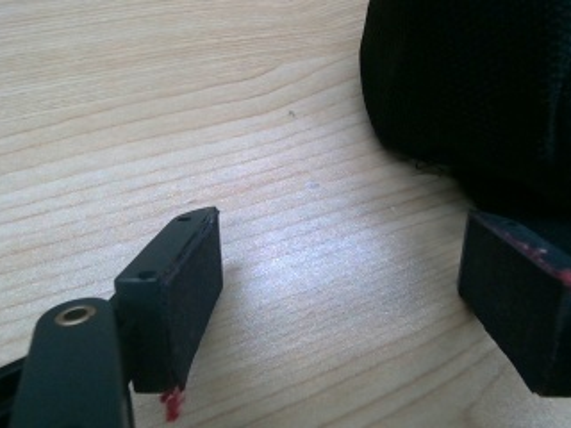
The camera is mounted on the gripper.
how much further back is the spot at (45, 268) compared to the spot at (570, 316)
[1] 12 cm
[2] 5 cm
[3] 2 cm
[2] 5 cm
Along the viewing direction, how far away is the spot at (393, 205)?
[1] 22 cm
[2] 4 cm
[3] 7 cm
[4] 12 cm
[4] 12 cm
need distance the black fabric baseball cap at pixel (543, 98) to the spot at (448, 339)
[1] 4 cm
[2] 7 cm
[2] 7 cm
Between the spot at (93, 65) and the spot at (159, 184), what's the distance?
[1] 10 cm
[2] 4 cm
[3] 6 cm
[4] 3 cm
[3] 6 cm
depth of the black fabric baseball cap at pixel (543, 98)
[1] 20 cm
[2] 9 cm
[2] 9 cm
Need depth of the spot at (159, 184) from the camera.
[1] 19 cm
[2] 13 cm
[2] 13 cm
